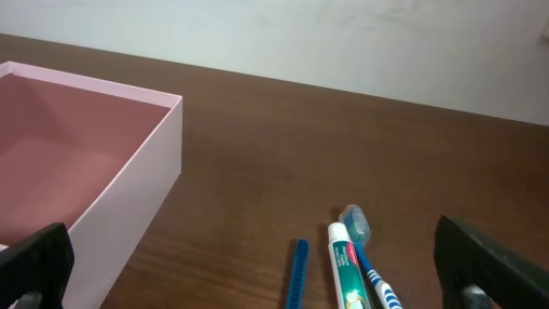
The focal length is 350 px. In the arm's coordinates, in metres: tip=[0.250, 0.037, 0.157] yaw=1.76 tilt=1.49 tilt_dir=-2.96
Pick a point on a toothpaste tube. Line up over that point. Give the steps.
Toothpaste tube: at (346, 271)
Spot straight below the gripper: below the picture
Error right in the picture ≈ 0.097 m
Error up in the picture ≈ 0.109 m
Picture right, in the arm's axes = (cos(yaw), sin(yaw)) = (cos(1.76), sin(1.76)) = (-0.188, 0.982)
Picture up, in the arm's axes = (-sin(yaw), cos(yaw)) = (-0.982, -0.188)
Move = error right * picture right + error up * picture up = 0.097 * (-0.188, 0.982) + 0.109 * (-0.982, -0.188) = (-0.125, 0.075) m
Target = tip + move = (0.250, 0.037) + (-0.125, 0.075) = (0.125, 0.112) m
Distance to move = sqrt((-0.125)^2 + 0.075^2) = 0.146 m
Lined up already (within 0.02 m)? 0.146 >= 0.02, so no
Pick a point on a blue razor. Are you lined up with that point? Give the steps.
Blue razor: at (297, 271)
Spot straight below the gripper: below the picture
Error right in the picture ≈ 0.063 m
Error up in the picture ≈ 0.118 m
Picture right, in the arm's axes = (cos(yaw), sin(yaw)) = (cos(1.76), sin(1.76)) = (-0.188, 0.982)
Picture up, in the arm's axes = (-sin(yaw), cos(yaw)) = (-0.982, -0.188)
Move = error right * picture right + error up * picture up = 0.063 * (-0.188, 0.982) + 0.118 * (-0.982, -0.188) = (-0.128, 0.040) m
Target = tip + move = (0.250, 0.037) + (-0.128, 0.040) = (0.122, 0.077) m
Distance to move = sqrt((-0.128)^2 + 0.040^2) = 0.134 m
Lined up (within 0.02 m)? 0.134 >= 0.02, so no
